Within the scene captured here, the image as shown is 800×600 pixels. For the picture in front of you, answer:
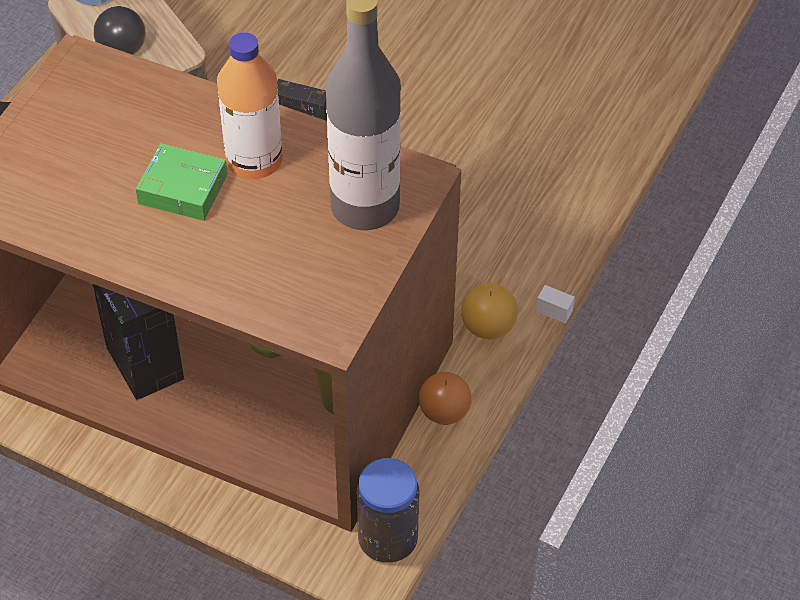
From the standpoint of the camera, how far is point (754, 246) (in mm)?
2133

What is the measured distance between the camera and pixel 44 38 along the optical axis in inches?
139.62

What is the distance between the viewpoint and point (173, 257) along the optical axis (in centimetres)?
187.4

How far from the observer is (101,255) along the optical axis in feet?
6.150

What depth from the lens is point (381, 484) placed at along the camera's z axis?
194.2 centimetres

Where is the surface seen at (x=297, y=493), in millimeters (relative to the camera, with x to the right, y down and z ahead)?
(-121, 228, 2063)

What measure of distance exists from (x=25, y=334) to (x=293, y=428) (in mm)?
369

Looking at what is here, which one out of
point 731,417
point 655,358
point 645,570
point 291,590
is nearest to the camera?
point 655,358

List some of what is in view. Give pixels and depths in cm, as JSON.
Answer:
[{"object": "block", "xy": [555, 304], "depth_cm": 221.7}]

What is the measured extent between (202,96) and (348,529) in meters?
0.531

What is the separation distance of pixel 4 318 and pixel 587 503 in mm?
823

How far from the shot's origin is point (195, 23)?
2.559m

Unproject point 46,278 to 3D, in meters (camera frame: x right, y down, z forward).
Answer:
(-0.446, -0.027, 2.210)

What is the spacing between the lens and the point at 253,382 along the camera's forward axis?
2.157 metres

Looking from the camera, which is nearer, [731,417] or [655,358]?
[655,358]

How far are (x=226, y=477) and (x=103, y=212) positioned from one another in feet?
1.217

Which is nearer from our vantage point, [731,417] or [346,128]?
[346,128]

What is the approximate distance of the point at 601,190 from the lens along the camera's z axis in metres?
2.370
